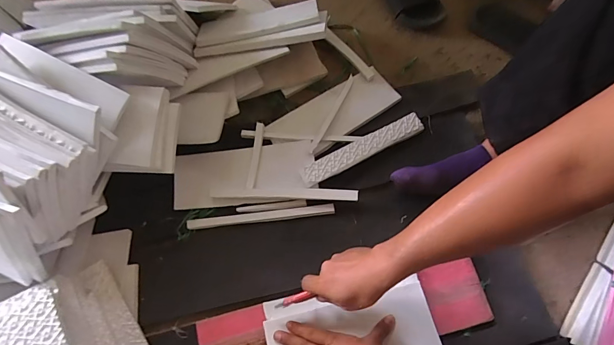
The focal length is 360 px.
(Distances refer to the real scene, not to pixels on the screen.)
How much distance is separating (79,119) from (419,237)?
1.690ft

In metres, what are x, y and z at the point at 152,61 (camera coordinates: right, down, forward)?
(-0.282, -0.203, 0.653)

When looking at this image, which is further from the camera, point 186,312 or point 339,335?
point 186,312

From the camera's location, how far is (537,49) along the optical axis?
55.7cm

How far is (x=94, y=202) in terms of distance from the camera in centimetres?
62.4

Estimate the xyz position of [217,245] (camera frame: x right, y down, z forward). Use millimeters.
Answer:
(-169, 138, 672)

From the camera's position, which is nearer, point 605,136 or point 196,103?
point 605,136

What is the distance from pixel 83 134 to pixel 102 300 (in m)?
0.271

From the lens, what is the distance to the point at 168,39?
2.236 feet

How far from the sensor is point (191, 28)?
0.779 meters

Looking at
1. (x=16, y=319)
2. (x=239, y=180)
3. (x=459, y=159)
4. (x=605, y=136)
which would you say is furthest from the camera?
(x=239, y=180)

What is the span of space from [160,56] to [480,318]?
2.416 feet

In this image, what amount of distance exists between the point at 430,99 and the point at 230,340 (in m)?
0.603

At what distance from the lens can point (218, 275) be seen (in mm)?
653

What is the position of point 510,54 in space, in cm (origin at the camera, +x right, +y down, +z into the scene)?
(45.3, -26.3, 78.9)

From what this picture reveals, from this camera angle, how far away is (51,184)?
51.7 cm

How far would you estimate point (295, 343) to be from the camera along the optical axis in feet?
1.869

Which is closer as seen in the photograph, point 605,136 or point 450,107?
point 605,136

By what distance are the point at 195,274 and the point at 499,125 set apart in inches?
23.63

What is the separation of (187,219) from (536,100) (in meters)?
0.631

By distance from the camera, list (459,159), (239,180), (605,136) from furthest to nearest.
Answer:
(239,180) → (459,159) → (605,136)

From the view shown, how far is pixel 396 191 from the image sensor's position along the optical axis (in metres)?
0.659

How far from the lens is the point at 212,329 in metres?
0.610
